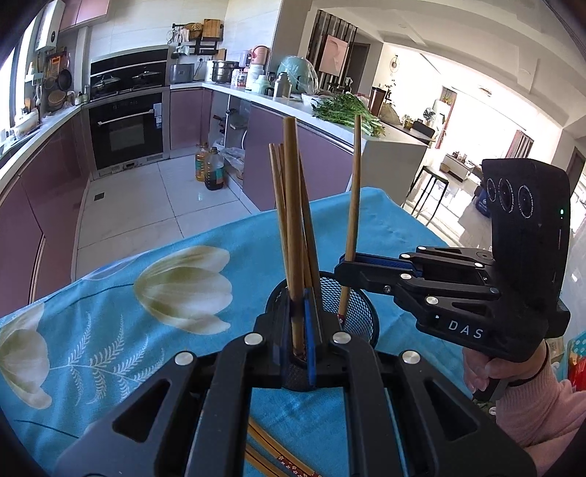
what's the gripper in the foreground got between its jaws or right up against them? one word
chopsticks
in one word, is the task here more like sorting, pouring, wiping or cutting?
sorting
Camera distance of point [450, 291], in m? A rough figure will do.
0.1
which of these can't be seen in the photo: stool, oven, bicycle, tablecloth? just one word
bicycle
